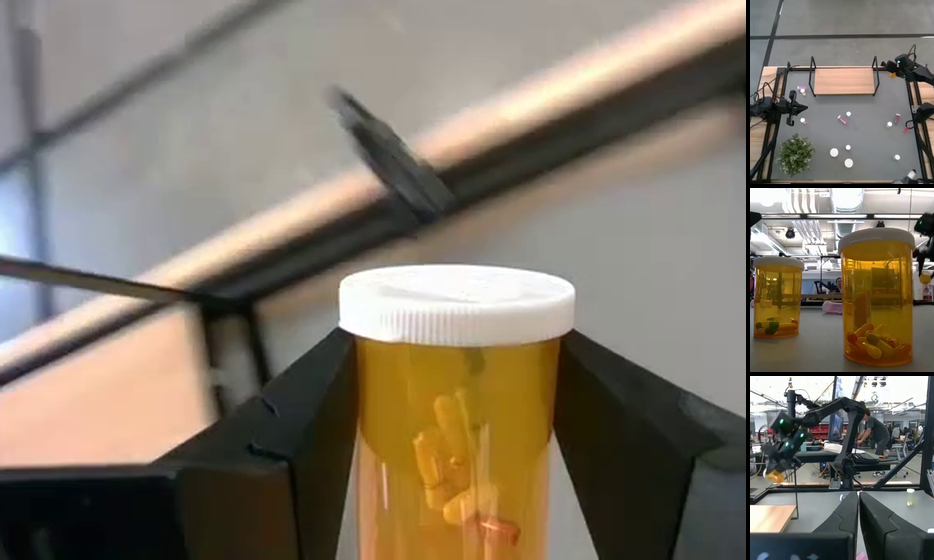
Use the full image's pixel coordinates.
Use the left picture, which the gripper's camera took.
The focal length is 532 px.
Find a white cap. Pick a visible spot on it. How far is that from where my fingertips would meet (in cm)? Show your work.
Where the fingertips would meet: pixel (465, 357), depth: about 10.9 cm
White cap: pixel (457, 302), depth: about 8.9 cm
Forward = object depth - fingertip depth = 8.9 - 10.9 = -2.0 cm
Right of the fingertips: about -0.3 cm
Down from the fingertips: about -1.3 cm
Total distance = sqrt(forward^2 + right^2 + down^2) = sqrt((-2.0)^2 + (-0.3)^2 + (-1.3)^2) = 2.4 cm
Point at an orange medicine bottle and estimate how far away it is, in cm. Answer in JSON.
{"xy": [457, 439], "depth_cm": 8.9}
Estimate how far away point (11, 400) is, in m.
0.250
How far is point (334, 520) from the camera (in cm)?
8.3
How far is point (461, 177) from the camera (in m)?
0.216
